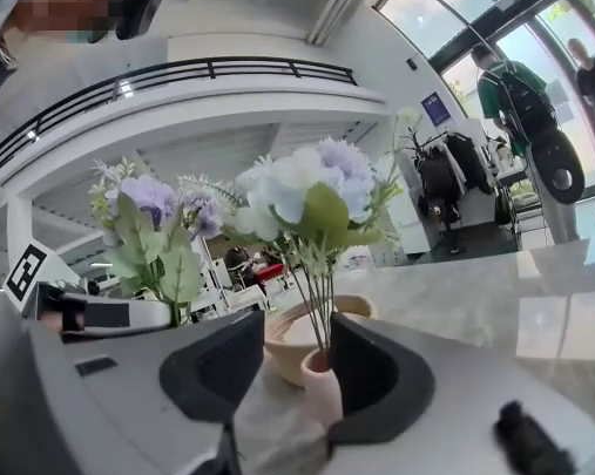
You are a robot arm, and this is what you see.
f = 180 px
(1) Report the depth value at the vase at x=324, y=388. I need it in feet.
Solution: Approximately 0.4 ft.
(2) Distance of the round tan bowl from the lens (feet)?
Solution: 0.7 ft.
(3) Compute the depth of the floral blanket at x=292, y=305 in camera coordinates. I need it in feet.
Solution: I don't see any floral blanket in this image.
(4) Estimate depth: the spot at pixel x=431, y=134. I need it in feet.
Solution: 6.8 ft or so.
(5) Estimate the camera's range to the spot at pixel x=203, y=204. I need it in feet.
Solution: It's 0.6 ft away.
